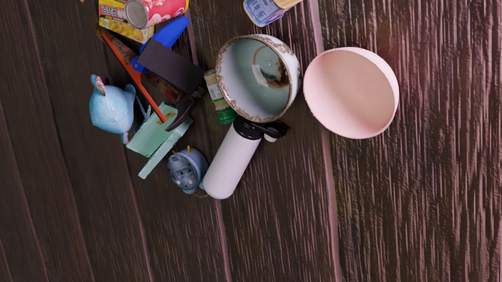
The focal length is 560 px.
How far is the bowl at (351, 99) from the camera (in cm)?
89.7
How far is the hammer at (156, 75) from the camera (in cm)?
124.0
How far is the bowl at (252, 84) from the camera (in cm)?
99.5
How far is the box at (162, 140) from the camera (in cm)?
126.0
